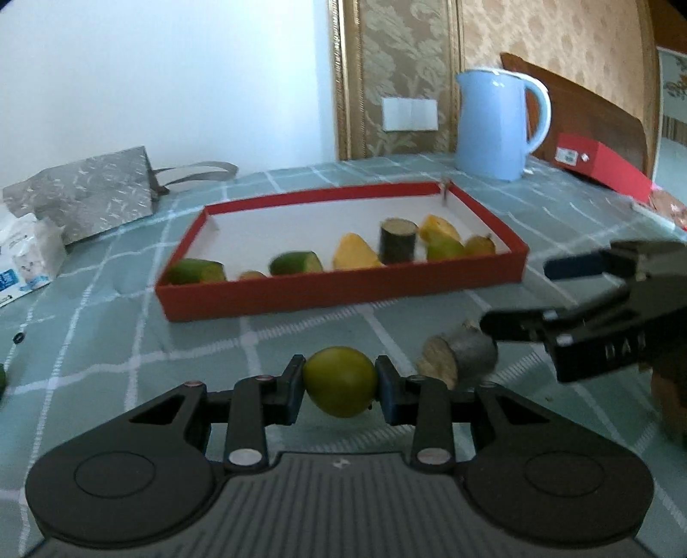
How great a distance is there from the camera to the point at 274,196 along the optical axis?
1.266 ft

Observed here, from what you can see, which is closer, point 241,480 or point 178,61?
point 241,480

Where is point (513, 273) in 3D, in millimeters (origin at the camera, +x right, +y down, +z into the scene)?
(155, -12, 258)

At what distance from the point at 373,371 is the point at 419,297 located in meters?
0.137

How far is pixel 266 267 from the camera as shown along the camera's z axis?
299 millimetres

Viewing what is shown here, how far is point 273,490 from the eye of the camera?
0.051 meters

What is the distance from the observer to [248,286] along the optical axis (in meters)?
0.227

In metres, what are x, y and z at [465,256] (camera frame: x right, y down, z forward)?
(0.109, -0.026, 0.265)

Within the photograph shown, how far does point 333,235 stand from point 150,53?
0.684 meters

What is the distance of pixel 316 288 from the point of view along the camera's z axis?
0.236m

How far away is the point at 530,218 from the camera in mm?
400

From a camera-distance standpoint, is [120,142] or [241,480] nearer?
[241,480]

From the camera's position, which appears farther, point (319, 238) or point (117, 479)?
point (319, 238)

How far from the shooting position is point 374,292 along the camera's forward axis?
247mm

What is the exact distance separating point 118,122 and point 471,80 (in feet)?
2.615

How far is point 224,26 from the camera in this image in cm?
54.6

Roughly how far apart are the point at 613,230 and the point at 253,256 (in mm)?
537

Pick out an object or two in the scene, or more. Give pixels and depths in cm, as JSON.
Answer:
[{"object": "green lime", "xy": [339, 380], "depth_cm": 12.7}, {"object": "red tray", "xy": [344, 288], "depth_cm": 24.0}, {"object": "red box", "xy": [601, 161], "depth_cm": 55.1}]
